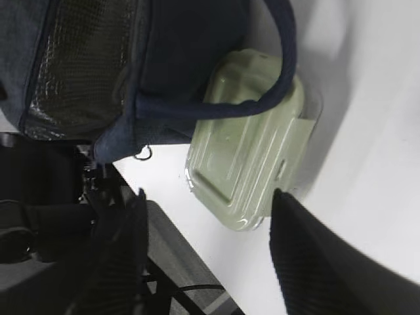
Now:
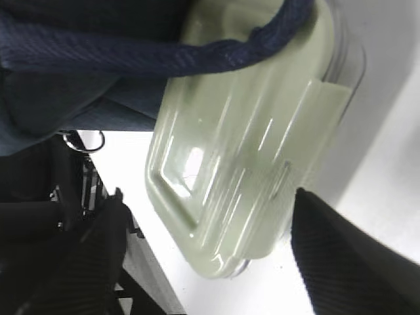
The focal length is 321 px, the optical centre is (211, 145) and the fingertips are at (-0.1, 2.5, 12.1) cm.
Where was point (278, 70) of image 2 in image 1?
[275, 112]
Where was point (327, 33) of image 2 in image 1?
[300, 96]
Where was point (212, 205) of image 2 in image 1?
[240, 188]
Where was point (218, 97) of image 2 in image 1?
[239, 125]
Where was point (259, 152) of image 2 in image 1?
[267, 155]
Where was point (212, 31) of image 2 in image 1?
[232, 86]
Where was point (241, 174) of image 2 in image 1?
[257, 169]
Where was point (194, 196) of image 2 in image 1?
[226, 183]
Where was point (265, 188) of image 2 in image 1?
[271, 175]
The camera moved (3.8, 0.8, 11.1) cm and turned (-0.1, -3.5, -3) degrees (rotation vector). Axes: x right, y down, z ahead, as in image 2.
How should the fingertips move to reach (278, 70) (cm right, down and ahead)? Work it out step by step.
Same point in image 1: (275, 112)
Lens distortion: small
With the camera's turn undone = (275, 112) rotated by (0.1, 3.5, 3) degrees = (297, 115)
Parallax in y = 115 − 70 = 45 px
Pixels from centre = 115 − 145 = -30 px
Depth = (focal length × move down − pixels from centre × move ahead) / parallax = (321 × 0.8 − (-30) × 11.1) / 45 = (256.8 − (-333)) / 45 = 589.8 / 45 = 13.1 cm
Right of the camera = (x − centre x) × depth / focal length = (278 − 211) × 13.1 / 321 = 2.7 cm
Down from the camera = (y − centre y) × depth / focal length = (70 − 145) × 13.1 / 321 = -3.1 cm
From the fingertips = (right, down, depth) − fingertips = (2.7, -3.1, 13.1) − (-0.1, 2.5, 12.1) = (2.8, -5.6, 1.0) cm
Between the fingers? no
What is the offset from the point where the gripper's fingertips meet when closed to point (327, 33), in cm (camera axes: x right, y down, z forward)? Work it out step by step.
Same point in image 1: (300, 96)
Lens distortion: small
With the camera's turn undone = (300, 96) rotated by (0.1, 3.5, 3) degrees = (324, 100)
Parallax in y = 100 − 33 = 67 px
Pixels from centre = 100 − 145 = -45 px
Depth = (focal length × move down − pixels from centre × move ahead) / parallax = (321 × 0.8 − (-45) × 11.1) / 67 = (256.8 − (-499.5)) / 67 = 756.3 / 67 = 11.3 cm
Right of the camera = (x − centre x) × depth / focal length = (327 − 211) × 11.3 / 321 = 4.1 cm
Down from the camera = (y − centre y) × depth / focal length = (33 − 145) × 11.3 / 321 = -3.9 cm
From the fingertips = (right, down, depth) − fingertips = (4.1, -3.9, 11.3) − (-0.1, 2.5, 12.1) = (4.2, -6.4, -0.8) cm
Between the fingers? no
